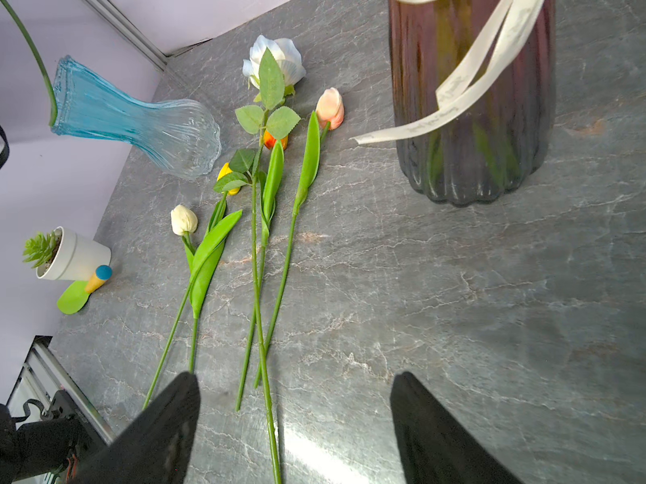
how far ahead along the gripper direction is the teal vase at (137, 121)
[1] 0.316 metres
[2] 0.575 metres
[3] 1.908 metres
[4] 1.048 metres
1
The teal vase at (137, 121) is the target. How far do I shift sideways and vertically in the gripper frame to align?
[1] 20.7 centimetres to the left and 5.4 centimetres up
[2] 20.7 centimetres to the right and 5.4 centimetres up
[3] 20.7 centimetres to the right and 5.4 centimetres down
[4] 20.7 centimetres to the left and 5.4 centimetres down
1
